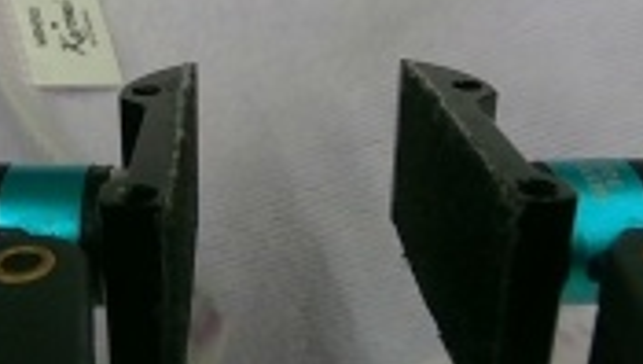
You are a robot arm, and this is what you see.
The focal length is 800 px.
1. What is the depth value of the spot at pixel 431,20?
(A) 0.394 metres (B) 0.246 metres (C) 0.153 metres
C
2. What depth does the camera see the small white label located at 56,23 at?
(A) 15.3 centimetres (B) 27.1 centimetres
A
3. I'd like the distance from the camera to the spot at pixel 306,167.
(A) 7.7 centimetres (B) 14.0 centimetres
B
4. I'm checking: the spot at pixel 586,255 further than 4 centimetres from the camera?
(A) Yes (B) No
A
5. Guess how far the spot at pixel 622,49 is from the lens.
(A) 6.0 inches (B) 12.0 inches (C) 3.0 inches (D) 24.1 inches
A
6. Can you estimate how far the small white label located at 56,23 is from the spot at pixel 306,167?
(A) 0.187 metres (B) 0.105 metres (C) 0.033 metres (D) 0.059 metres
D
